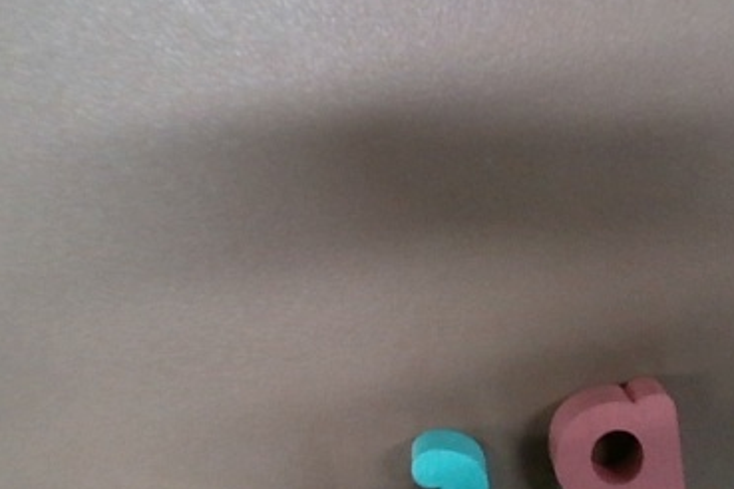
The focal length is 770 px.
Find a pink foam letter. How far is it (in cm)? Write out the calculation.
Pixel: (615, 432)
Endpoints: (556, 469), (680, 455)
Apparent size = √((680 - 556)² + (469 - 455)²) = 125 px
Actual size ≈ 2.4 cm
Distance from the camera = focal length × actual size / apparent size = 770 × 2.4 / 125 = 14.8 cm
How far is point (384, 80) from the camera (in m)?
0.134
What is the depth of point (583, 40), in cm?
13.5
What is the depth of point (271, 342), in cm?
14.5
